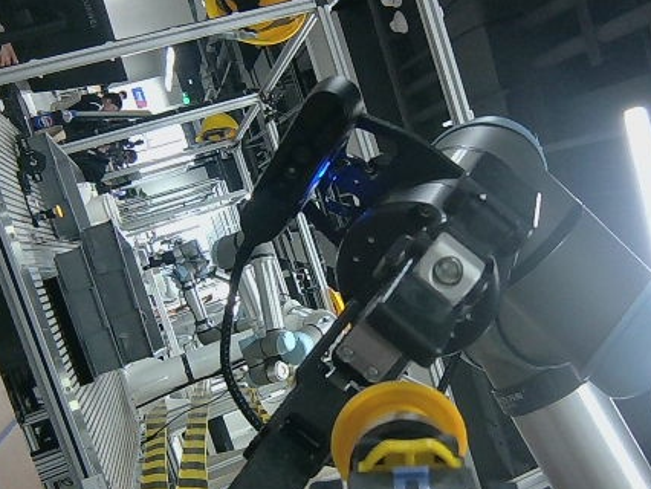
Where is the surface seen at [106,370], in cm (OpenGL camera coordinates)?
(-57.2, -33.0, -187.0)

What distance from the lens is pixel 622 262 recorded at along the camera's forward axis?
0.41m

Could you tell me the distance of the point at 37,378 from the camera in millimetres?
1682

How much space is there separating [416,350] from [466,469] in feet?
0.27

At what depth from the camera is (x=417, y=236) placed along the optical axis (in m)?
0.28

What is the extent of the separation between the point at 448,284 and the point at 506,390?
330 millimetres

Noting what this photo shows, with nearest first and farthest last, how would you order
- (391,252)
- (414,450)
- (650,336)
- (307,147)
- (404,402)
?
(414,450) < (404,402) < (391,252) < (307,147) < (650,336)

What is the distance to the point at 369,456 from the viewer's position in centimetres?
15.4

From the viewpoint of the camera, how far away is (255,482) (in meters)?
0.26

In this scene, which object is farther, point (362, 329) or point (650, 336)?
point (650, 336)

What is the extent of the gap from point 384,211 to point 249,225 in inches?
2.91

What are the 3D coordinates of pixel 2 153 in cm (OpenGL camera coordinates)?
(-83.1, 23.3, -187.4)

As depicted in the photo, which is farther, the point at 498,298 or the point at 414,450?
the point at 498,298

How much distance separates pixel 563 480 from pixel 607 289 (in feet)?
0.64

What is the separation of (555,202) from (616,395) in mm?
125

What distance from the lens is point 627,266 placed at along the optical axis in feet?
1.34

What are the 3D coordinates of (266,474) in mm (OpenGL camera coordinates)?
(-22, -85, -260)

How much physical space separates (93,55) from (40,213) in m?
0.53

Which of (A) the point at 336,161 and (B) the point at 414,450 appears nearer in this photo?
(B) the point at 414,450

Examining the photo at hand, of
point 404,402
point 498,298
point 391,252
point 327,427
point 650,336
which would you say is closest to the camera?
point 404,402

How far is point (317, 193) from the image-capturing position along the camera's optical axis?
0.35m

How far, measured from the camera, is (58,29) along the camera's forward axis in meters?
2.16

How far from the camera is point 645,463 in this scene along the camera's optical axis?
0.53 meters
